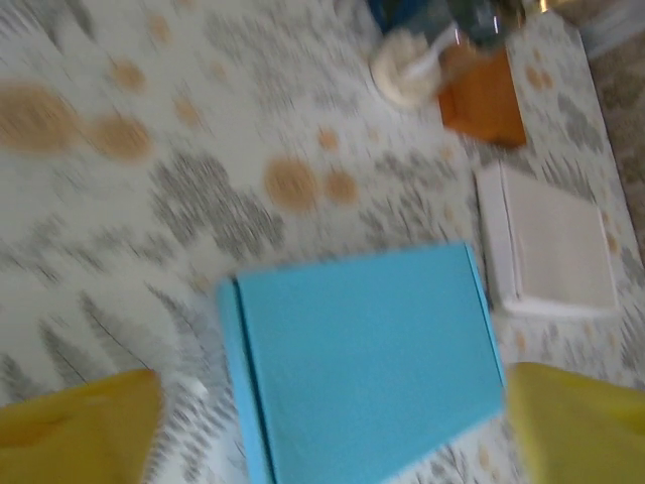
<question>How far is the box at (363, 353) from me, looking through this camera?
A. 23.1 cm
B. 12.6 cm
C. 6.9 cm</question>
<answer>A</answer>
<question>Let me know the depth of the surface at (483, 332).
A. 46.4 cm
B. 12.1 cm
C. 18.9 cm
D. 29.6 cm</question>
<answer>D</answer>
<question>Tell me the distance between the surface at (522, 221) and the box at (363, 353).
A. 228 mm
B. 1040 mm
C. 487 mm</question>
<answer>A</answer>
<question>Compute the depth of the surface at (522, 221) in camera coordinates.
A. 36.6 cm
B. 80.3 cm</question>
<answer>A</answer>
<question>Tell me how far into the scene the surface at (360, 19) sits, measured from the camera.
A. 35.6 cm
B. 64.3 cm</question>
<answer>A</answer>
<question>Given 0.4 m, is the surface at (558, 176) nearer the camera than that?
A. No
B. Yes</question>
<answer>A</answer>
